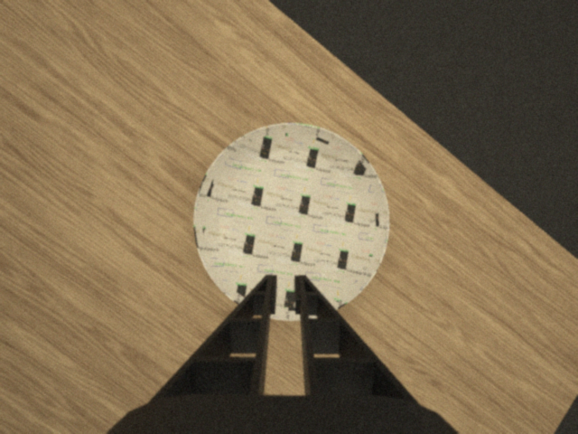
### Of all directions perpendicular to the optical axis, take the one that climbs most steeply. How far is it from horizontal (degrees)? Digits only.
7

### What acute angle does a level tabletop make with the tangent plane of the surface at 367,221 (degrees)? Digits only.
37

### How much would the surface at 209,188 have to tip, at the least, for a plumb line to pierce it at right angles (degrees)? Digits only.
48

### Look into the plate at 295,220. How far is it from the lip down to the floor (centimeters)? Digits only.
2

